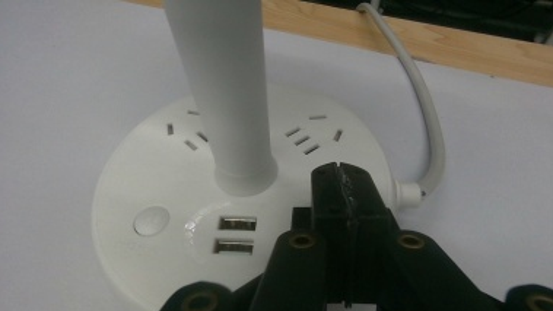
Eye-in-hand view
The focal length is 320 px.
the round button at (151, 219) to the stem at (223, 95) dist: 56 millimeters.
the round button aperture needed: 12 millimeters.
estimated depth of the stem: 86 millimeters.
